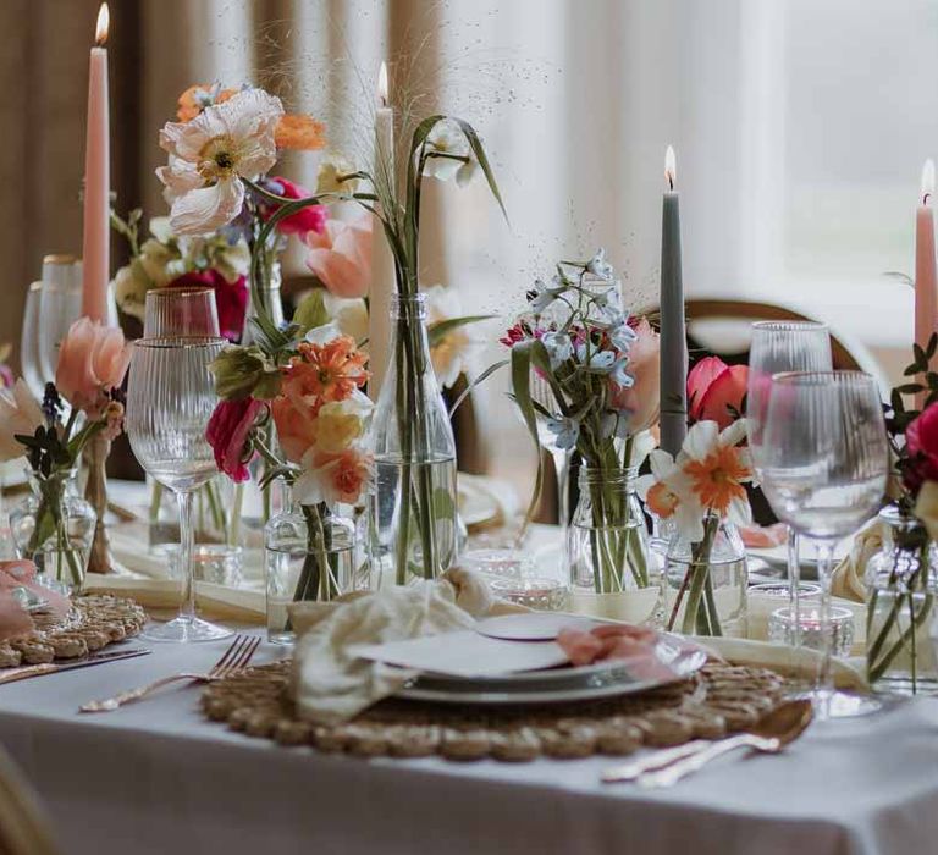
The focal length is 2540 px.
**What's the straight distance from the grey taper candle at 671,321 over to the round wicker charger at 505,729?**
approximately 38.2 cm

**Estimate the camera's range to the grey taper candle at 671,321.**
approximately 183.9 cm

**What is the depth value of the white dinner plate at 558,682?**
approximately 162.4 cm

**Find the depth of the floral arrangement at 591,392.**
approximately 187.0 cm

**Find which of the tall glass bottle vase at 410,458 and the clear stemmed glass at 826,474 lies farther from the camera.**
the tall glass bottle vase

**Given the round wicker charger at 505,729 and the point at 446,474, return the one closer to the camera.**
the round wicker charger at 505,729

